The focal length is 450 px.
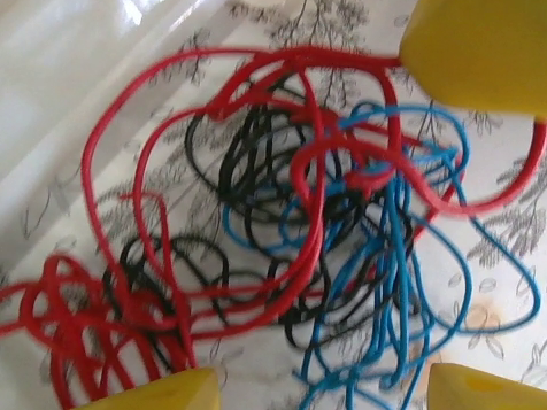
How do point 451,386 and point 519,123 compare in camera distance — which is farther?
point 519,123

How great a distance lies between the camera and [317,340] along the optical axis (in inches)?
5.40

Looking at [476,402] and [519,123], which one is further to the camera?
[519,123]

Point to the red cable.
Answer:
(310,172)

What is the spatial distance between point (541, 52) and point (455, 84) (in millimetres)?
18

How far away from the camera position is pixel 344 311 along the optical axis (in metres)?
0.139

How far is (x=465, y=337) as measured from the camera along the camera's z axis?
0.466 ft

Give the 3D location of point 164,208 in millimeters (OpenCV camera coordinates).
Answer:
(-32, 1, 138)

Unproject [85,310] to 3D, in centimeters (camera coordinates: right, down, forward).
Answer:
(-5.3, 3.0, 13.1)

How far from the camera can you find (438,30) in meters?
0.070

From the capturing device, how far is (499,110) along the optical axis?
0.074 metres

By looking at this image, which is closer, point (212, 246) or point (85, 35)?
point (85, 35)

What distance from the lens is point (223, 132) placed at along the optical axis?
14.3 cm

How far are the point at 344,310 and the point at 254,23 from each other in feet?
0.318

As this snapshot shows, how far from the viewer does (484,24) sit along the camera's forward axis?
6.2 centimetres

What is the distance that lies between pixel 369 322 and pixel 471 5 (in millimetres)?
102

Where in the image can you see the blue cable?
[397, 236]

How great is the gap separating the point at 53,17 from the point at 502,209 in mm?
141

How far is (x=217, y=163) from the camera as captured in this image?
0.142 metres
